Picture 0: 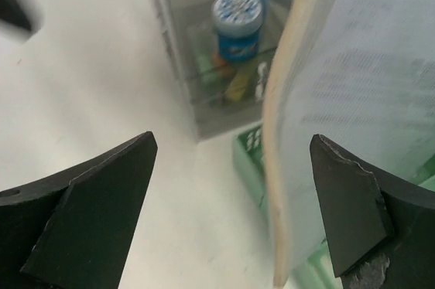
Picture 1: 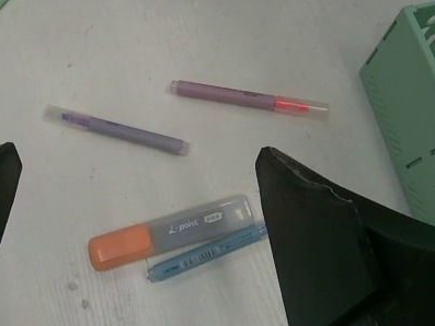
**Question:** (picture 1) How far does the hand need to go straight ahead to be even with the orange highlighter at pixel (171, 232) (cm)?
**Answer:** 4.1

